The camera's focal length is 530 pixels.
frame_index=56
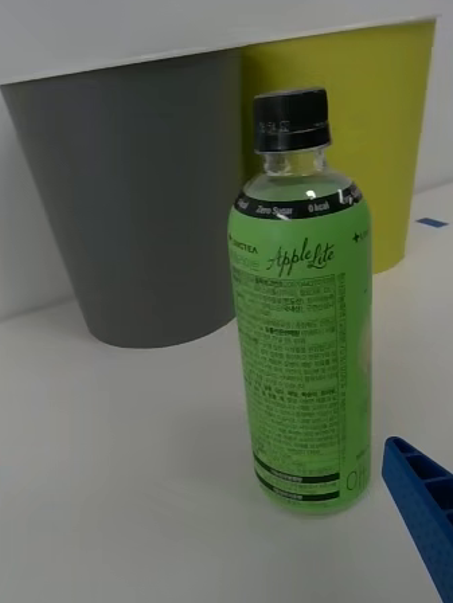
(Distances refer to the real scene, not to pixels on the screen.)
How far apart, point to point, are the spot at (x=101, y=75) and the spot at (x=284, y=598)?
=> roughly 31.9 cm
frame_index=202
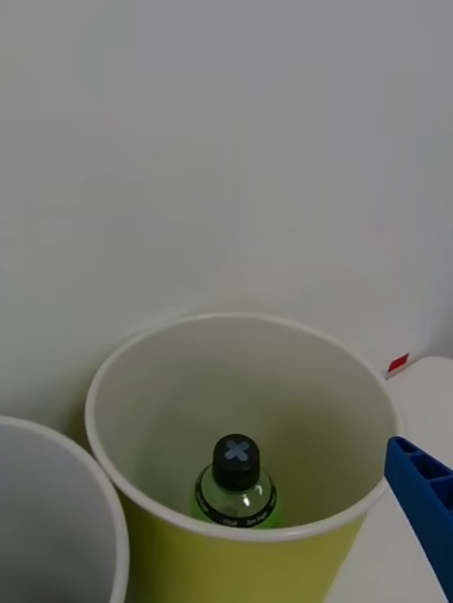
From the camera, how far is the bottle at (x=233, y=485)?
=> roughly 33.7 cm
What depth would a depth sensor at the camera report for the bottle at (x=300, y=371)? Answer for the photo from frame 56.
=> roughly 23.6 cm
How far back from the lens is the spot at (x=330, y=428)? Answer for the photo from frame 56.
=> roughly 25.0 cm
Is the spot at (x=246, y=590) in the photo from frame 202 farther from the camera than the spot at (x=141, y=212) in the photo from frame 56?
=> no
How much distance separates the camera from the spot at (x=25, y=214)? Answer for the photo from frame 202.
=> roughly 31.1 cm
